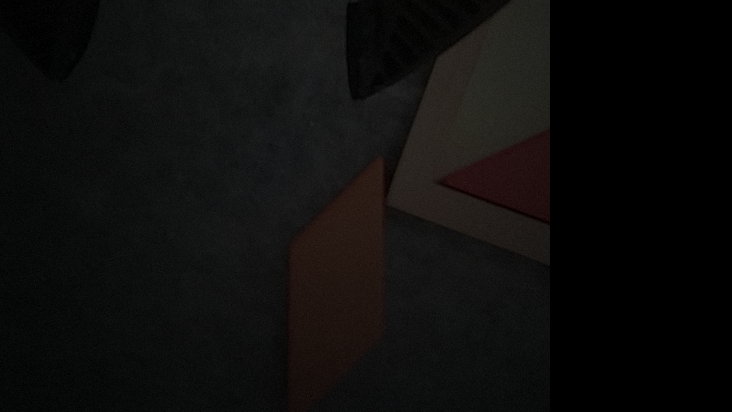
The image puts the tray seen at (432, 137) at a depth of 172 mm.
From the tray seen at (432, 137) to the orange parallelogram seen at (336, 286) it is 49 mm.
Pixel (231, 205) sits 188 mm from the camera.
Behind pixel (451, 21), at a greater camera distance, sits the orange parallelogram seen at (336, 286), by 75 mm.
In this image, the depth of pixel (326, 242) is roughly 177 mm.
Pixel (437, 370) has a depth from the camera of 178 mm.
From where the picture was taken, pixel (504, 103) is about 171 mm away.
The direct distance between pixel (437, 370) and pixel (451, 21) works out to 110 mm.
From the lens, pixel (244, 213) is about 187 mm away.
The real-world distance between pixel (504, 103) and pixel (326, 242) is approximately 63 mm.
